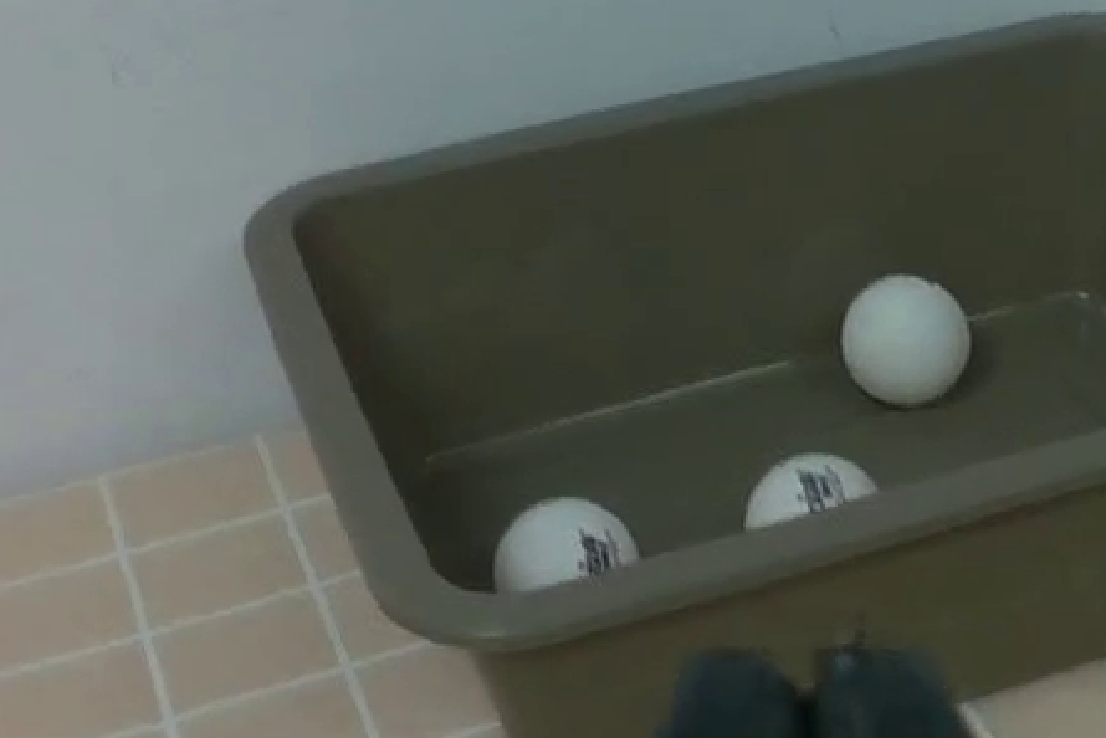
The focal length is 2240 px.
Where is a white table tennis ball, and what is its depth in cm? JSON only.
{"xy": [908, 324], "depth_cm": 69.9}
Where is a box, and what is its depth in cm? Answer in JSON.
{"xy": [555, 294], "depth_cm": 69.6}
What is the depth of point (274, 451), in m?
0.719
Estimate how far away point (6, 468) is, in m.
0.700
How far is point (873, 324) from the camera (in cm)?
70.4
